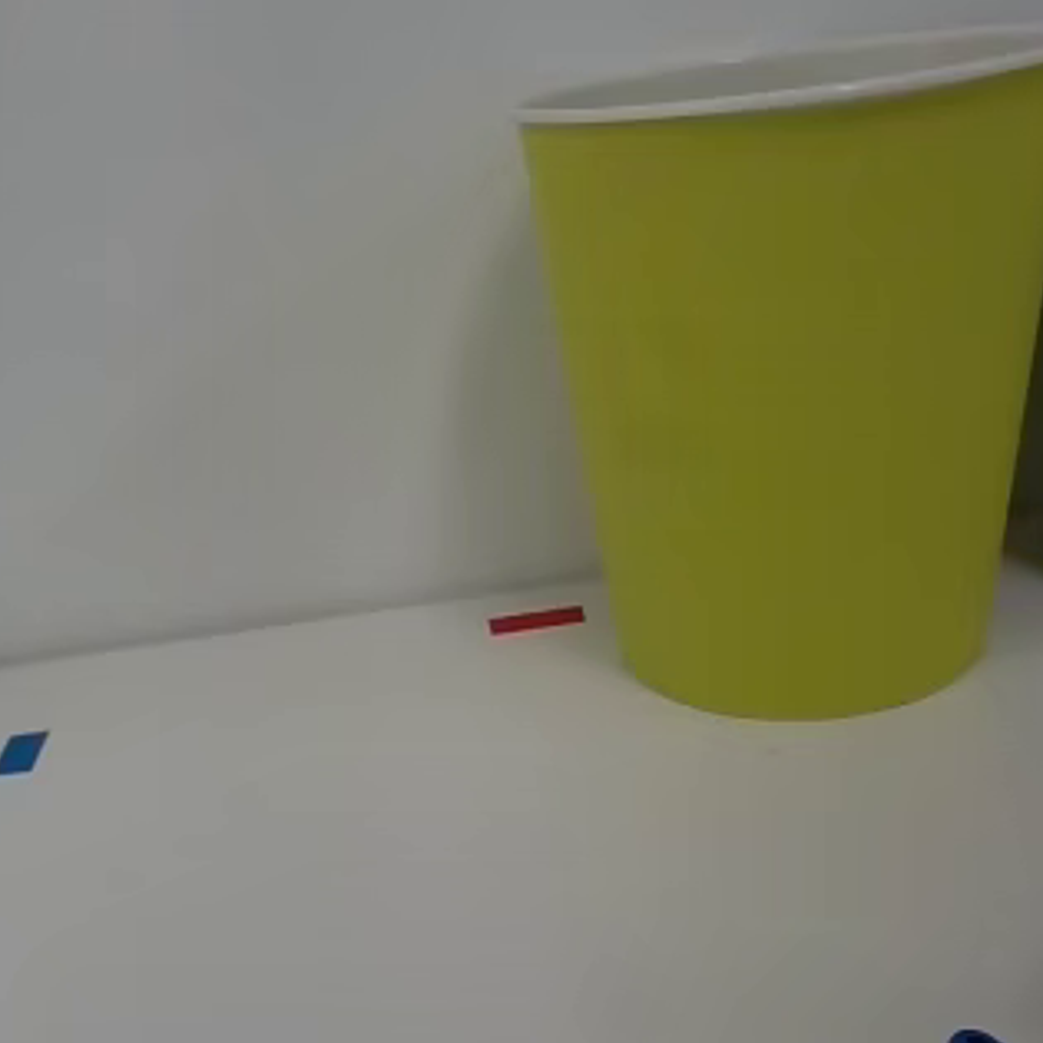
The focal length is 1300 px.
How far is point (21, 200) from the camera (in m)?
0.572
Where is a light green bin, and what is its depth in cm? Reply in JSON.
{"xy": [806, 408], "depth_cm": 44.4}
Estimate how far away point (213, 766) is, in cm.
55.0
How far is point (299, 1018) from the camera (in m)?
0.401
